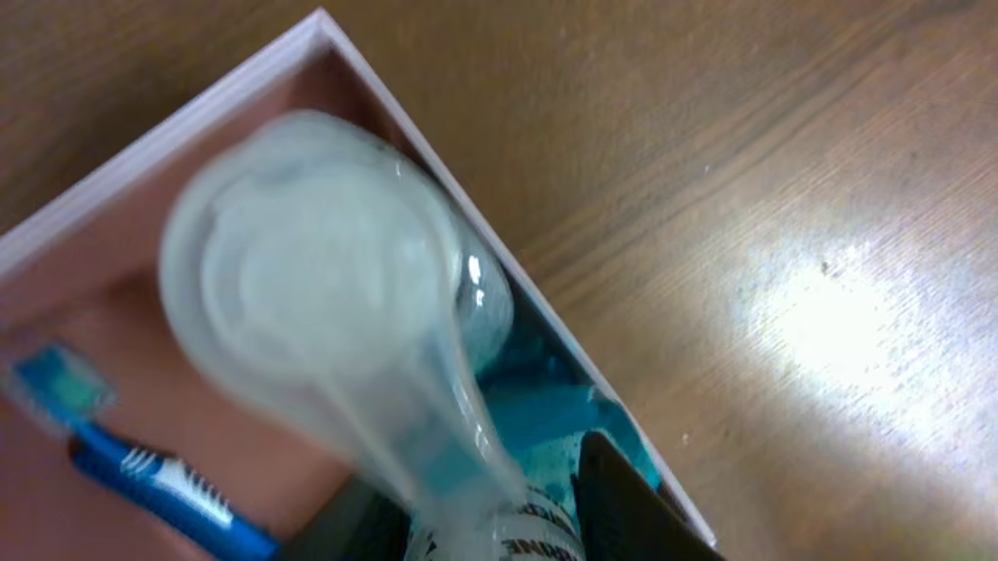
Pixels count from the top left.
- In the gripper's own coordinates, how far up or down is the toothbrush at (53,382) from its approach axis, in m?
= down by 0.055
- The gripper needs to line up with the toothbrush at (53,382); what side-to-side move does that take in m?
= left by 0.181
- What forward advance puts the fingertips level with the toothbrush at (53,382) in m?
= 0.093
